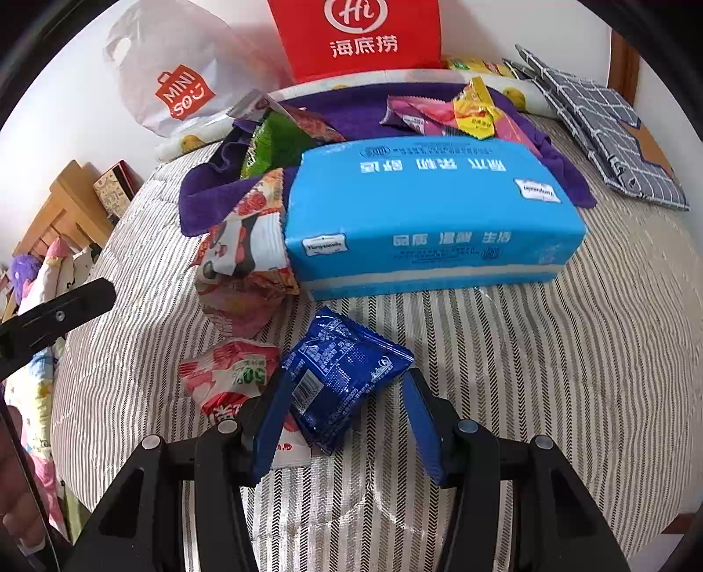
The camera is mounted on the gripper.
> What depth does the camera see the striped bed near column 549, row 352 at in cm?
12.0 centimeters
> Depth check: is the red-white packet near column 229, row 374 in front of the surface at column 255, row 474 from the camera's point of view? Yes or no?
No
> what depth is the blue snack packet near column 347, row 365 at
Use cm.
12.2 centimeters
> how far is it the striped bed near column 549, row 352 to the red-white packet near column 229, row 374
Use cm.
17.5 centimeters
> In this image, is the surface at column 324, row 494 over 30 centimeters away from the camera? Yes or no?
No
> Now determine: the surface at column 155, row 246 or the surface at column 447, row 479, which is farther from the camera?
The surface at column 155, row 246
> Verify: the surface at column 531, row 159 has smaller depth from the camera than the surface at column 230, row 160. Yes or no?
Yes
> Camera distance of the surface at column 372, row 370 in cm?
11.9 centimeters
